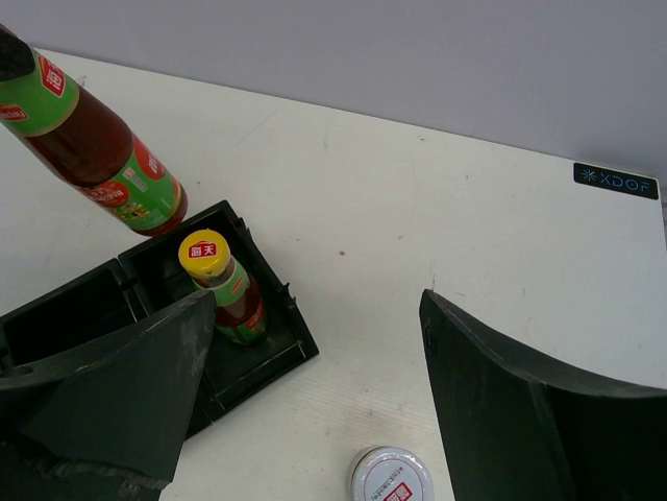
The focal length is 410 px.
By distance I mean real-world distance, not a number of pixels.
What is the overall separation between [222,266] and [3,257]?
1.215 ft

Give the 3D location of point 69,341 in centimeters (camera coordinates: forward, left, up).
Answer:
(43.3, 28.4, -9.1)

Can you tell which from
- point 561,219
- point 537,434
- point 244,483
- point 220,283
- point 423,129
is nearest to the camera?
point 537,434

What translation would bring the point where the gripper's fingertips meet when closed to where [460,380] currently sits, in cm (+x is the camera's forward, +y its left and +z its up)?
(-4.4, -3.9, -1.5)

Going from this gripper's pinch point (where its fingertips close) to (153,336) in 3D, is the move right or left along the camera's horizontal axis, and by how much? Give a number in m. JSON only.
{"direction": "left", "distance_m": 0.038}

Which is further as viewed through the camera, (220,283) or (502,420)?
(220,283)

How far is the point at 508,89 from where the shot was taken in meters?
0.489

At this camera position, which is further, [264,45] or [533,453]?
[264,45]

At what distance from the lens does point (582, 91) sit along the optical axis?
467 millimetres

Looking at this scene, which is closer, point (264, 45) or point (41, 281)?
point (41, 281)

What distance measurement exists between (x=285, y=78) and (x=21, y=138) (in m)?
0.404

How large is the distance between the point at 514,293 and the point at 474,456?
41.6 centimetres

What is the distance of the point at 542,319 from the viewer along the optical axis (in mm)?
459

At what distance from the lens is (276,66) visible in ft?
1.781

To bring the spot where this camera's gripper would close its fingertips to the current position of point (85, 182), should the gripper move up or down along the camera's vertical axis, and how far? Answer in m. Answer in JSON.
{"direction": "up", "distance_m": 0.060}

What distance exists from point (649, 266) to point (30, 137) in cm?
61.3

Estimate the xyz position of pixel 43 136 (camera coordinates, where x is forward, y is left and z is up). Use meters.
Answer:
(0.207, 0.149, 0.062)

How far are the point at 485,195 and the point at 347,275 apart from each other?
21.2 cm

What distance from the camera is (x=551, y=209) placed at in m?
0.520

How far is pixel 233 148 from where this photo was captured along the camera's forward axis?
548 millimetres

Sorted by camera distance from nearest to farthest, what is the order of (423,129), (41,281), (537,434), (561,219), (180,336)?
1. (537,434)
2. (180,336)
3. (41,281)
4. (561,219)
5. (423,129)

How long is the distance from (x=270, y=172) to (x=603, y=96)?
0.407m

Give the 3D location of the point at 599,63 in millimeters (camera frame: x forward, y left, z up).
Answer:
(433, -285, 207)

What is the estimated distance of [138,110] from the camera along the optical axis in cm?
57.2

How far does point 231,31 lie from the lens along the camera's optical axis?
51.0 cm

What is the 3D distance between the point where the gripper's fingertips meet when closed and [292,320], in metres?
0.249

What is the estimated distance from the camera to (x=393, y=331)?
45.0 cm
